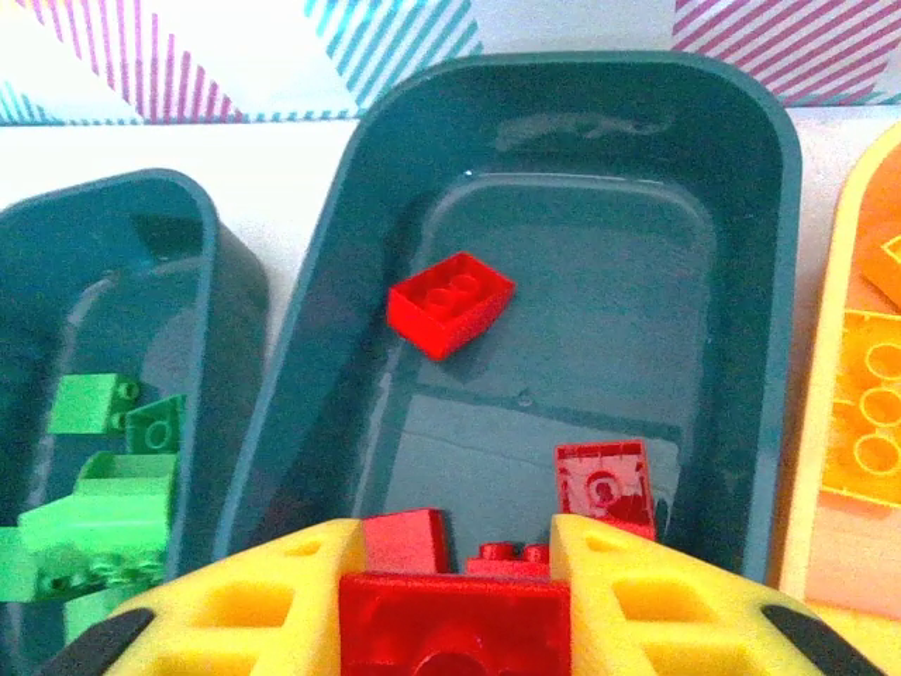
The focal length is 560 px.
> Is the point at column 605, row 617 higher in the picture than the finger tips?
No.
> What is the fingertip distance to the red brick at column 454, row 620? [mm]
About 23 mm.
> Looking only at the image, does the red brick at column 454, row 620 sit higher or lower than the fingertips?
Lower.
